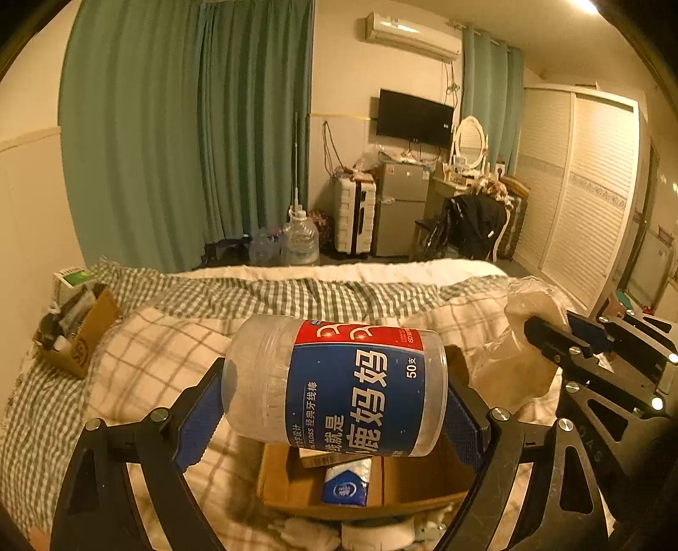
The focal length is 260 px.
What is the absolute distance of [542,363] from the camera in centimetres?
13.1

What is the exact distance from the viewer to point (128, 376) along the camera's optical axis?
26.7cm

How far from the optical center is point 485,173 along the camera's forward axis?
208.3 centimetres

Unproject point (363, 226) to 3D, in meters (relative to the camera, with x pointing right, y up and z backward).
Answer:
(0.268, 0.485, -1.955)

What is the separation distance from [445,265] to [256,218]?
1877 mm

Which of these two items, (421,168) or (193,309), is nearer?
(193,309)

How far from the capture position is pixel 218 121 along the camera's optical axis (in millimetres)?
1708

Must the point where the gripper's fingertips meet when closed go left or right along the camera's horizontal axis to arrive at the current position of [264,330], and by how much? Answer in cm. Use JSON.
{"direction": "left", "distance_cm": 2.5}

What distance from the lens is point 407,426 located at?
0.08m

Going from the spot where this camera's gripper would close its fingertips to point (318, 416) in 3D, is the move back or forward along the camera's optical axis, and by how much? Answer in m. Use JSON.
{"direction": "back", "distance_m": 0.044}

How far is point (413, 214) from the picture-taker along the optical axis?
1.98 m

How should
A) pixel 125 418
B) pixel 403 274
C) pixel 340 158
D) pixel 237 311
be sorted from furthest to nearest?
pixel 340 158, pixel 403 274, pixel 237 311, pixel 125 418

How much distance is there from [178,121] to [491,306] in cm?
196.6

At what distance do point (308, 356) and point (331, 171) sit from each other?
226.0cm

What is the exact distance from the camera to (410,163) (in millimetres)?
1796

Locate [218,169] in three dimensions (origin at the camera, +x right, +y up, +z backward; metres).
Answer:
(-0.950, 1.041, -1.945)

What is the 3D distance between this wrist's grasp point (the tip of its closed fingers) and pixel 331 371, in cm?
4.2

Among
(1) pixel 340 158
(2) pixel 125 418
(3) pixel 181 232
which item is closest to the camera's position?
(2) pixel 125 418

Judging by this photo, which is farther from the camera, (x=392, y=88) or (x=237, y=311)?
(x=392, y=88)

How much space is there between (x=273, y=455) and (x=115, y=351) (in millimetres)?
292

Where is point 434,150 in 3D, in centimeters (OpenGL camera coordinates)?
(97.6, 129.2, -203.0)

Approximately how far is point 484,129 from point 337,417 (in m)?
2.86

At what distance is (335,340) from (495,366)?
0.13 m

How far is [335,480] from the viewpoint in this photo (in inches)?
9.58

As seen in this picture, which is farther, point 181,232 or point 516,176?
point 516,176

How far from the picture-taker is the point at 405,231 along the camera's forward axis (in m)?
2.04

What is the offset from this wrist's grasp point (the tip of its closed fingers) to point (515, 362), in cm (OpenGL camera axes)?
(12.8, -1.5, -0.9)
